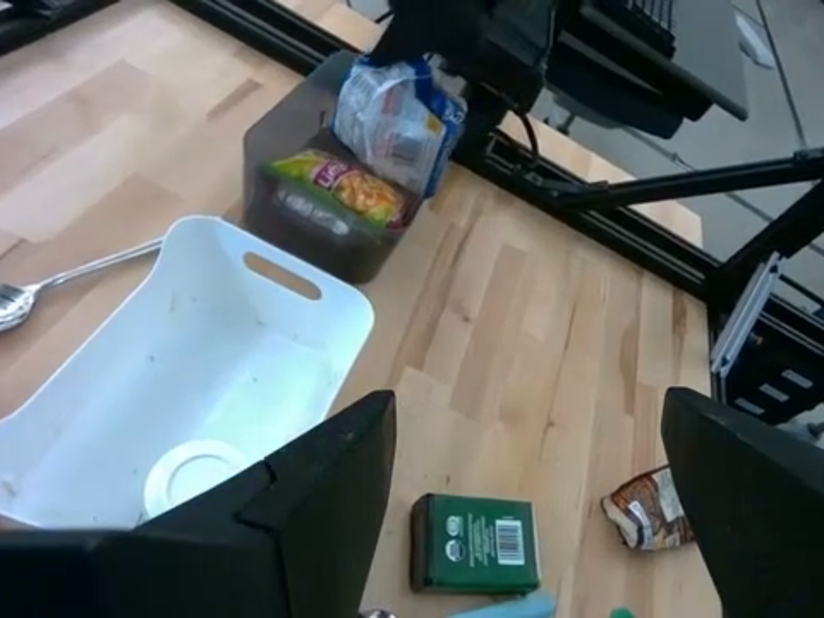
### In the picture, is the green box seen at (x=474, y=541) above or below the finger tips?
below

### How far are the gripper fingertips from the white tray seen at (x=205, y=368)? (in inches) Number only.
13.1

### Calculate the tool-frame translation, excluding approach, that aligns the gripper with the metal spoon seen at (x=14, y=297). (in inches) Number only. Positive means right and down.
[-11.9, 2.0]

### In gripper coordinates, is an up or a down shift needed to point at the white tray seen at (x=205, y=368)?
down

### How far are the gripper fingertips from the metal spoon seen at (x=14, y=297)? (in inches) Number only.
15.0

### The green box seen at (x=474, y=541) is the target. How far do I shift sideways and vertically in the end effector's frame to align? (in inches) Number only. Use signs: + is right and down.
[-0.6, 8.3]

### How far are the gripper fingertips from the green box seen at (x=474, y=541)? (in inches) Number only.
11.3

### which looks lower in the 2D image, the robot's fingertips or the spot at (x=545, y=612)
the spot at (x=545, y=612)

